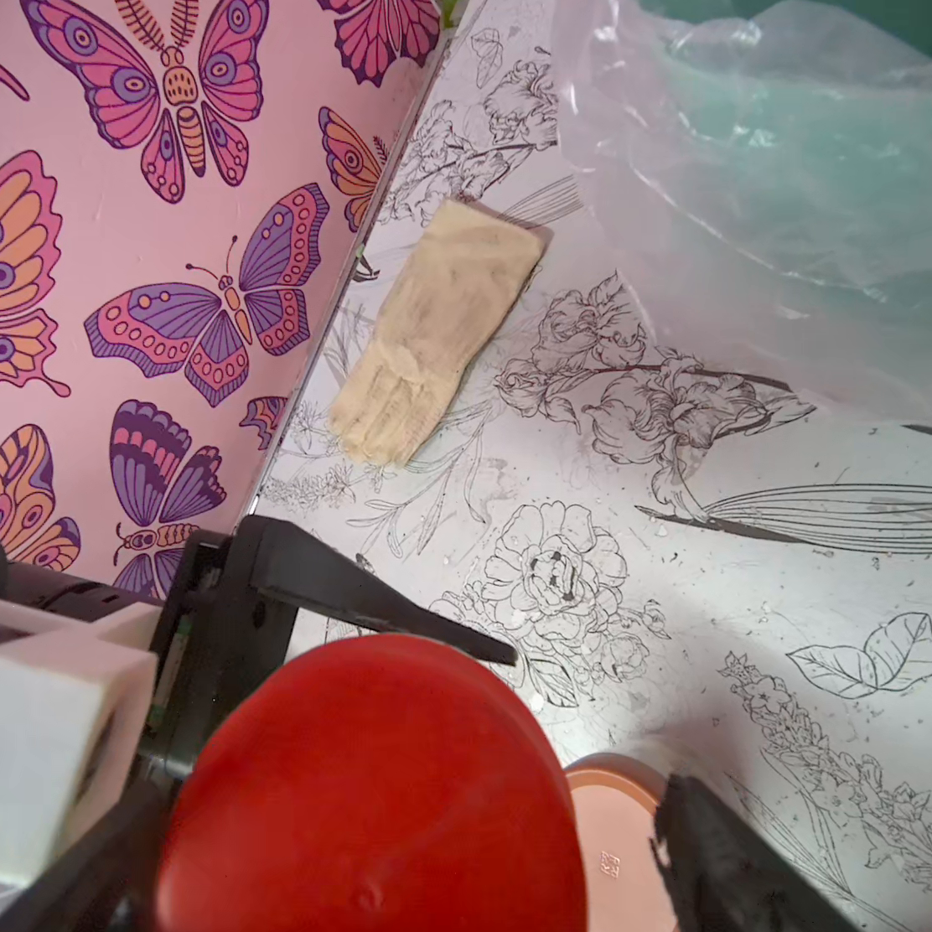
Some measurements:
Seen from the camera, the round red lid at column 373, row 864 lies at a depth of 8 centimetres.
